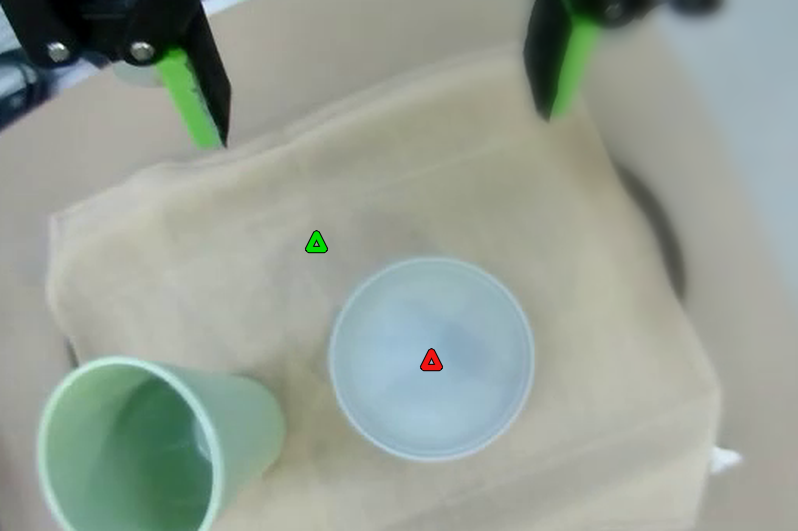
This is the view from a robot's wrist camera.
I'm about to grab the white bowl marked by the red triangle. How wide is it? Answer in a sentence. The white bowl marked by the red triangle has a width of 12.2 centimeters.
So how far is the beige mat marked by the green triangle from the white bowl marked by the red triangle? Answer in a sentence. The actual distance between the beige mat marked by the green triangle and the white bowl marked by the red triangle is close to 11.6 centimeters.
